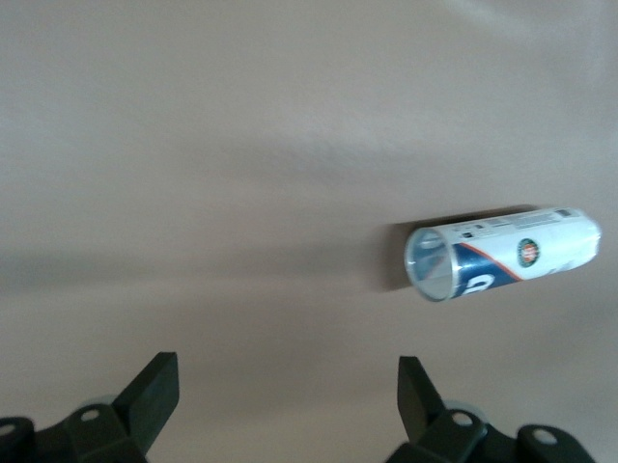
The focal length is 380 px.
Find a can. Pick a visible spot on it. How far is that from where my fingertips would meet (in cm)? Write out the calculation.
Where the fingertips would meet: pixel (288, 377), depth ≈ 16.4 cm
Can: pixel (466, 258), depth ≈ 35.2 cm
Forward = object depth - fingertip depth = 35.2 - 16.4 = 18.8 cm
Right of the fingertips ≈ 15.6 cm
Down from the fingertips ≈ -4.1 cm
Distance = sqrt(forward^2 + right^2 + down^2) = sqrt(18.8^2 + 15.6^2 + (-4.1)^2) = 24.8 cm
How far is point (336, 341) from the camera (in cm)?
40.3
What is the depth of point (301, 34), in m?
0.316
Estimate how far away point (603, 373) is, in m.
0.618
